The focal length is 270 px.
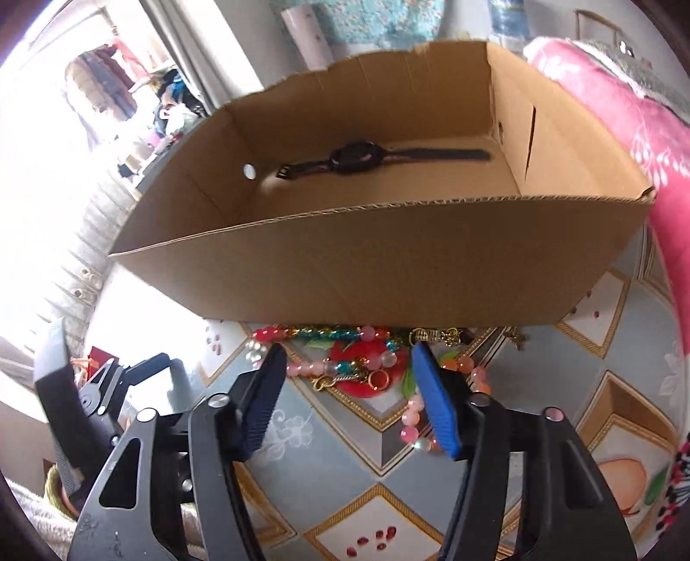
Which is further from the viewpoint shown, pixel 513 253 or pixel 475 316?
pixel 475 316

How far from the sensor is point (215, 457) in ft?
0.163

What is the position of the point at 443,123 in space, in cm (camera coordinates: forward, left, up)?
(23.5, -9.7, 17.2)

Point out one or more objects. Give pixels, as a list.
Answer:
- pink blanket (612, 99)

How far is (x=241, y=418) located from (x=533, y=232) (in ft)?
0.359

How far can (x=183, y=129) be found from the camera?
41.64 inches

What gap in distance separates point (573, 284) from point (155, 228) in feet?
0.976

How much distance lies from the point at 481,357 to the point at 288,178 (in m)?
0.268

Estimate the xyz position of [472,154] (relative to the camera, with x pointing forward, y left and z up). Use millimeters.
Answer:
(217, -117, 126)

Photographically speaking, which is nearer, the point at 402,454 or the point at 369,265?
the point at 369,265

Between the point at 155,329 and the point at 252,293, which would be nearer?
the point at 252,293

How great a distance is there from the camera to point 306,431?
148 millimetres

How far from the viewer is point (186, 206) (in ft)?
0.717

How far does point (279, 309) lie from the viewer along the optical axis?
16.4 centimetres

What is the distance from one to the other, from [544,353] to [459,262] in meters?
0.093

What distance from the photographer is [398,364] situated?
0.504 ft

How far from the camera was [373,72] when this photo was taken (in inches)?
8.09

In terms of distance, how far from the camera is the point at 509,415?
0.067 metres
